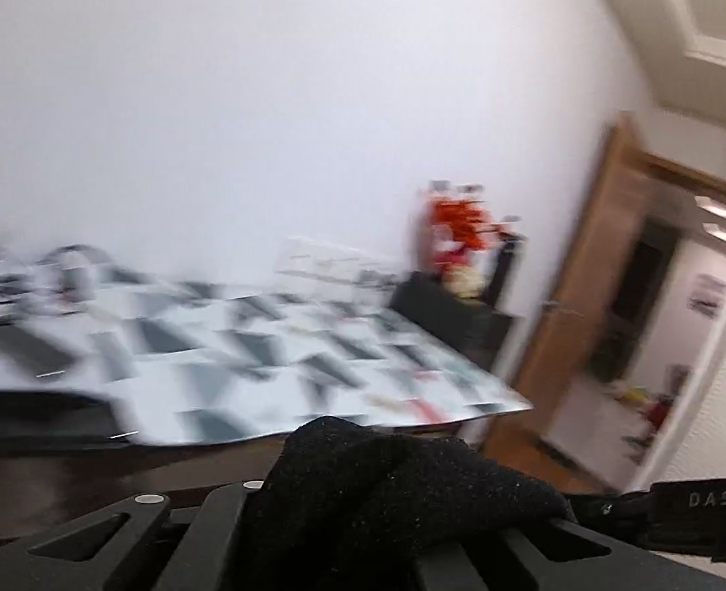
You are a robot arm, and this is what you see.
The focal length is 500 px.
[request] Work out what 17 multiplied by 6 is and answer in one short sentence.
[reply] 17 multiplied by 6 is 102.
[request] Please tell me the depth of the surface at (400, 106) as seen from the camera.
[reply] 1.37 metres
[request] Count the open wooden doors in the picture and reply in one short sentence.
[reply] There is one open wooden door.
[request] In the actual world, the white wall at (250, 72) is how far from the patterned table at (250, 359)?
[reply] 0.68 metres
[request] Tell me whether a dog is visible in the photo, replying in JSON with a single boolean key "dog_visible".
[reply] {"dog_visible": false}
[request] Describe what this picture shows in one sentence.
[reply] A black fabric item is held by a dark gripper in front of a table with a grey and white geometric covering, with red flower-like decorations against a white wall and an open wooden door on the right.
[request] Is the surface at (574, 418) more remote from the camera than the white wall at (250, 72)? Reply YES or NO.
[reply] YES
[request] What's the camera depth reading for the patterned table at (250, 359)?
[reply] 0.81 metres
